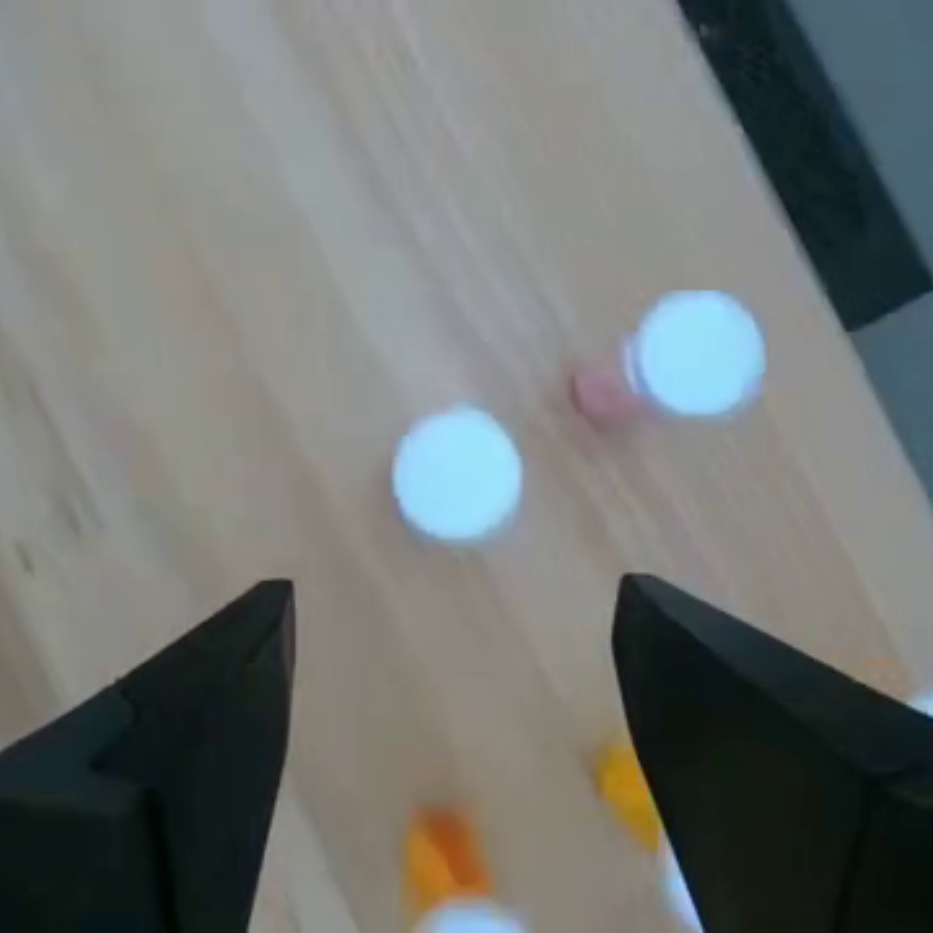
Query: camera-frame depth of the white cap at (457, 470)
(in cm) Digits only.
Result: 16.9
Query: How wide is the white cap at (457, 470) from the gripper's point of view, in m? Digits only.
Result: 0.026
